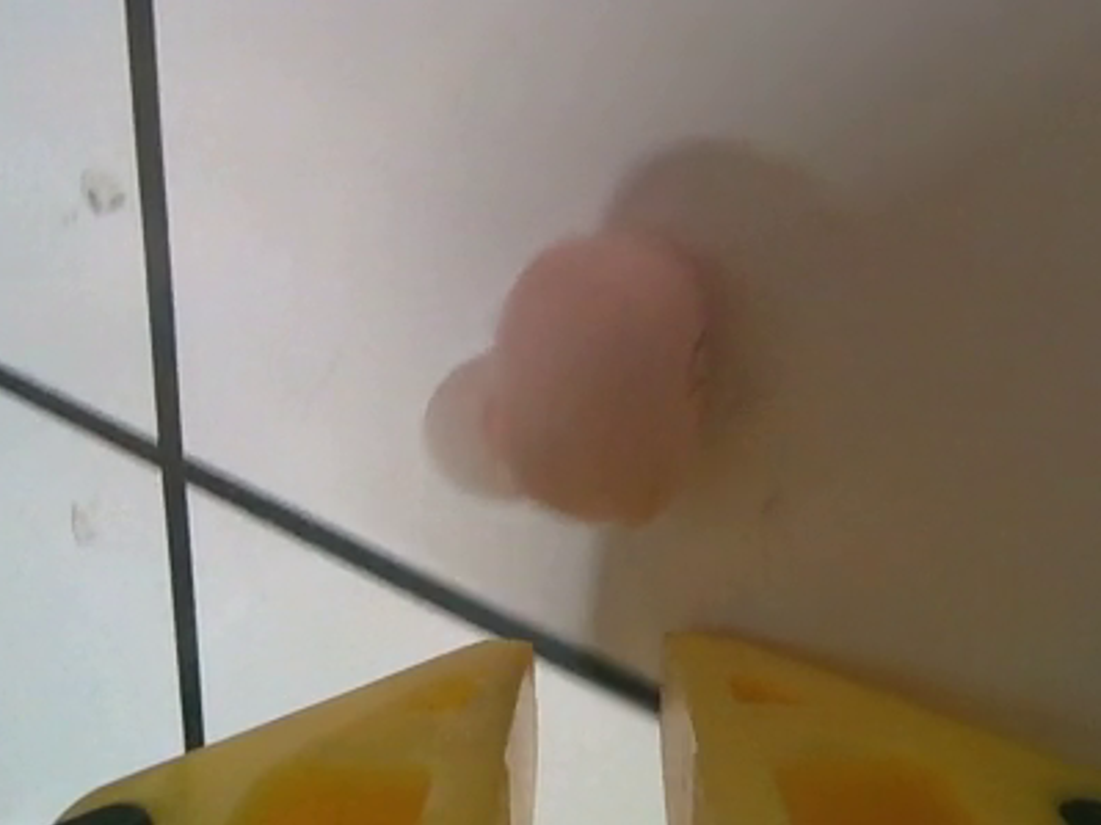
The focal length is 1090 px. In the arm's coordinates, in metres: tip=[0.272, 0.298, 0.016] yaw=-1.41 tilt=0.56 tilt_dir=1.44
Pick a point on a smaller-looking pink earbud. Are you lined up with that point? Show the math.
Smaller-looking pink earbud: pixel (591, 409)
Spot straight below the gripper: (622, 667)
Gap right in the image ≈ 0.003 m
Gap up in the image ≈ 0.028 m
Image right, in the arm's axes = (cos(yaw), sin(yaw)) = (cos(-1.41), sin(-1.41)) = (0.160, -0.987)
Image up, in the arm's axes = (-sin(yaw), cos(yaw)) = (0.987, 0.160)
Move = gap right × image right + gap up × image up = 0.003 × (0.160, -0.987) + 0.028 × (0.987, 0.160) = (0.028, 0.002) m
Goal = tip + move = (0.272, 0.298) + (0.028, 0.002) = (0.300, 0.300) m
Distance to move = √(0.028² + 0.002²) = 0.028 m
Lined up (within 0.02 m)? 0.028 ≥ 0.02, so no
